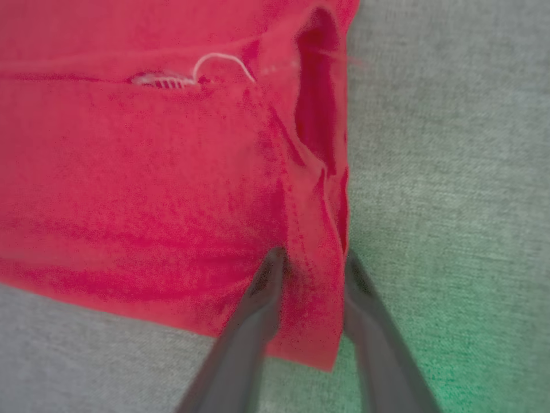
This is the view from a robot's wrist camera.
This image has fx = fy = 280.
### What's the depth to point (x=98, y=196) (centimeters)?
10.6 centimeters

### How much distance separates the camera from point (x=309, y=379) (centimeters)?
9.4 centimeters

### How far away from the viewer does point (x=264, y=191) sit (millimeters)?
92 millimeters

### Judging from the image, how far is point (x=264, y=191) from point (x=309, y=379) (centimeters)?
6.5 centimeters

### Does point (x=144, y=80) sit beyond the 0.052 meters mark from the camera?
yes

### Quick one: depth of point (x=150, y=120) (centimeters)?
10.3 centimeters

